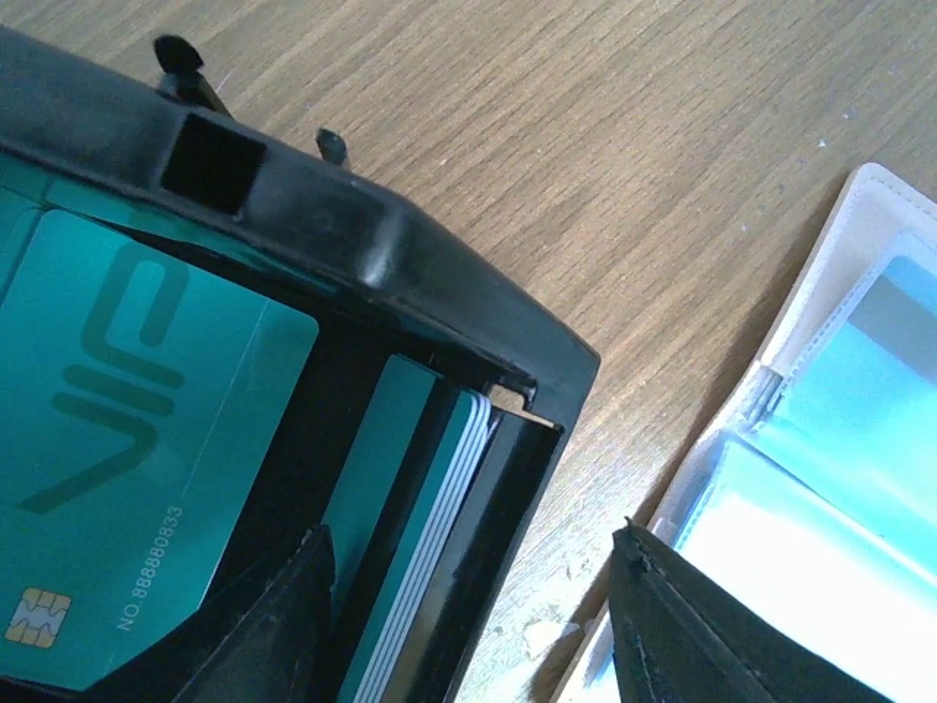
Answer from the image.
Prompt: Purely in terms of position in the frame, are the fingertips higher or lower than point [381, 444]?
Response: Lower.

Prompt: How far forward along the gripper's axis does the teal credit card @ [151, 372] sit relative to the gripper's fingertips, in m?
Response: 0.028 meters.

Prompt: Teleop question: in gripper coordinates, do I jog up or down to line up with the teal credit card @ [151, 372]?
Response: Up.

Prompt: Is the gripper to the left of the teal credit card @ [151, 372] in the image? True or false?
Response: False.

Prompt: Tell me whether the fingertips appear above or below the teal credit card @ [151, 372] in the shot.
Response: Below.

